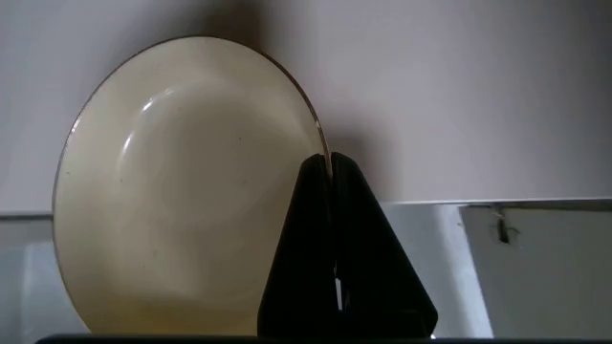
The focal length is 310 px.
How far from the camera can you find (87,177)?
0.165m

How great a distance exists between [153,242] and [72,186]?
5.0 centimetres

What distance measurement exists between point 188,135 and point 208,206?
0.040 meters

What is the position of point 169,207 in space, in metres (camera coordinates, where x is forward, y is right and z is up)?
(0.169, -0.074, -0.020)

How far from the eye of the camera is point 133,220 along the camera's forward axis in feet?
0.556

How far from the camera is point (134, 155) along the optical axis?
0.563 feet

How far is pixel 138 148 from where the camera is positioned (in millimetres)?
172

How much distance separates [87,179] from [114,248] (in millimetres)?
40

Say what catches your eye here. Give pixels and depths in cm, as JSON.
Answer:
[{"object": "small bowl", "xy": [182, 182], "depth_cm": 16.8}]

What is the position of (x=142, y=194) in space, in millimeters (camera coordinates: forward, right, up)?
(171, -90, -13)

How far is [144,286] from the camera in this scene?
0.162 meters

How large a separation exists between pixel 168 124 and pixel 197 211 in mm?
50

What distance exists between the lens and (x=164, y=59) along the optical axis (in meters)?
0.156

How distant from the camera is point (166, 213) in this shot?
169mm

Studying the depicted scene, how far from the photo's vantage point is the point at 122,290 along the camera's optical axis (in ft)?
0.518
